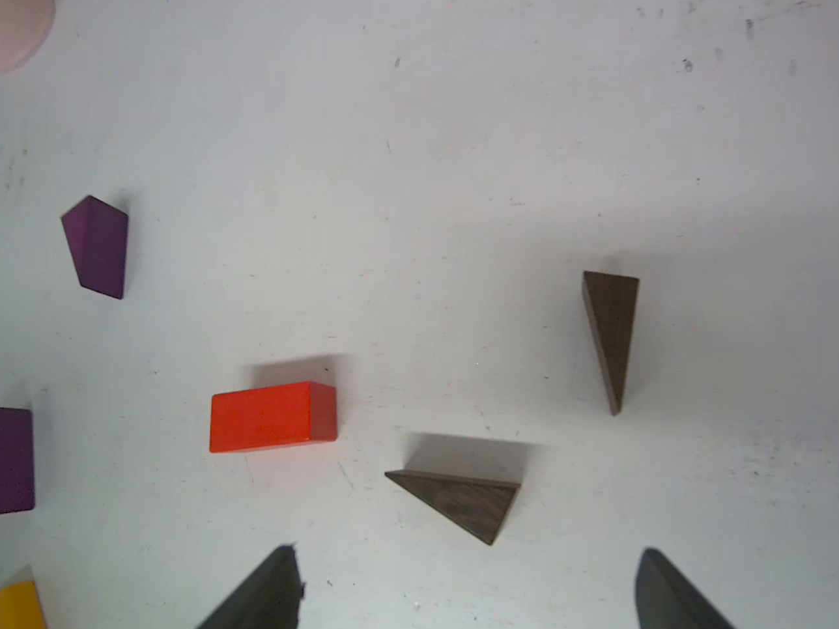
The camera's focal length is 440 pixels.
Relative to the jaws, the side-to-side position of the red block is 96 millimeters to the left.
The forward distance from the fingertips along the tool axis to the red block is 122 millimeters.
